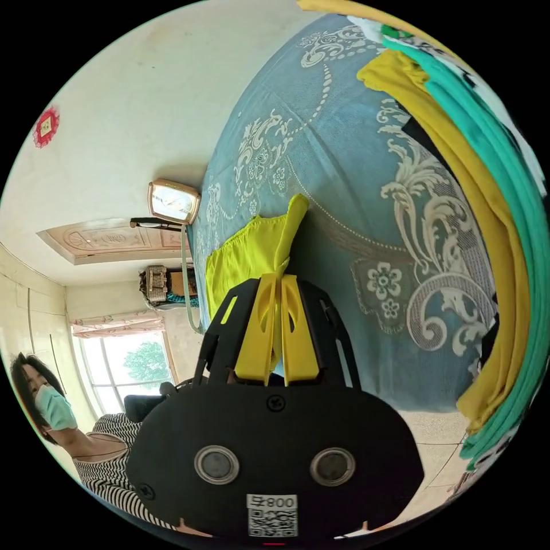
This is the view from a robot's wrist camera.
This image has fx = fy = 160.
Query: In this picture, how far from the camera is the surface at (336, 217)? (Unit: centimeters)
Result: 16.9cm
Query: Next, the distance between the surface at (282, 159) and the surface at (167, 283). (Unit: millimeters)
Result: 2290mm
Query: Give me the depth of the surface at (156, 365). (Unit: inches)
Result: 82.8in
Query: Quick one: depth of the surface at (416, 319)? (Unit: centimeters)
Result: 10.4cm
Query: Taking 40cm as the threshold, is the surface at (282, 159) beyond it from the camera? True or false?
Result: false
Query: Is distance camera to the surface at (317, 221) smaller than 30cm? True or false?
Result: true
